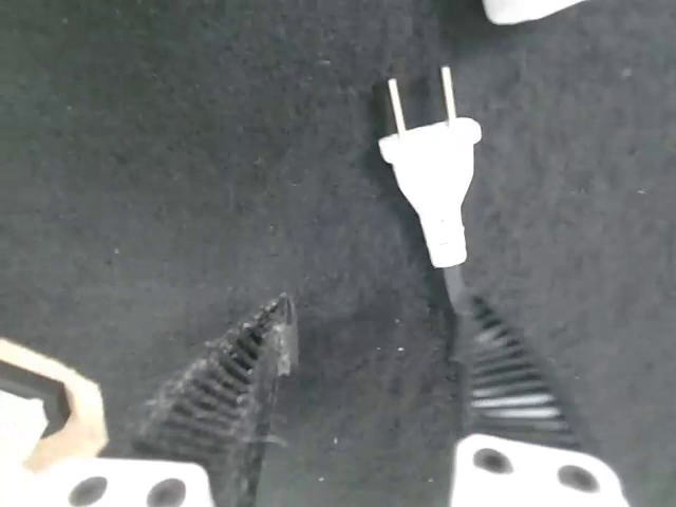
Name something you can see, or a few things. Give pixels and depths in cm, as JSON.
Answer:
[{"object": "two-prong plug", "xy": [432, 174], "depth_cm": 12.4}]

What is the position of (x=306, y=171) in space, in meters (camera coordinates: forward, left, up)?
(0.129, 0.007, 0.020)

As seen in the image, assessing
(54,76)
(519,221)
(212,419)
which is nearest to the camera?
(212,419)

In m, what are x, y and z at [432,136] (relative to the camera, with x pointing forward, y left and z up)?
(0.120, -0.025, 0.028)

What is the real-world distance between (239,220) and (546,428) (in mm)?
88

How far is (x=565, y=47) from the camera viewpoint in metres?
0.125

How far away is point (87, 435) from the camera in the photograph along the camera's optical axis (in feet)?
0.494

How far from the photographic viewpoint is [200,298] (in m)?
0.138

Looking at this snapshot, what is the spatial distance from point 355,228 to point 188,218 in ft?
0.151

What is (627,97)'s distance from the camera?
132 mm

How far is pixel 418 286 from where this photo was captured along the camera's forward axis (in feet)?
0.480

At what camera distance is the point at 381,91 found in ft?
0.405

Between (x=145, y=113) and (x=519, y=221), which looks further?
(x=519, y=221)

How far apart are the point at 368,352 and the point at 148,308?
2.66 inches

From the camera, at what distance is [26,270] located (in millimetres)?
129

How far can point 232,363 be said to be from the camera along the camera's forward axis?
10.0cm

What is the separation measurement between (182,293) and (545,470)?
0.101 m

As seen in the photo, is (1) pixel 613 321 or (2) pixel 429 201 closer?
(2) pixel 429 201
